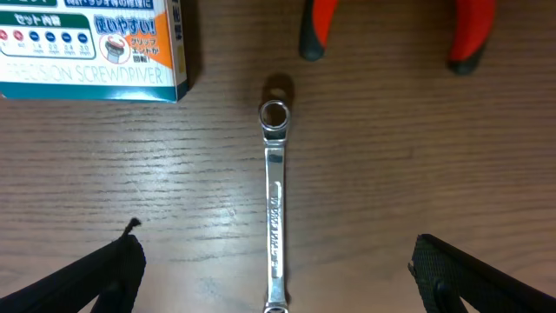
(1) Which is the more distant of point <462, 26> and point <385, 206>? Answer in a sentence.
Solution: Point <385, 206> is further away.
(2) Which is the more distant of point <177, 46> and point <215, 130>? Answer in a sentence.
Solution: Point <215, 130> is further away.
(3) Which is the more distant of point <209, 42> and point <50, 206>? Answer in a sentence.
Solution: Point <50, 206> is further away.
(4) Find the depth of point <150, 209>. Answer in a sentence.
Solution: I'd say 17.2 centimetres.
(5) Work out how far point <385, 206> is from point <462, 26>. Tell me briefly.
Solution: Roughly 10.3 centimetres in a straight line.
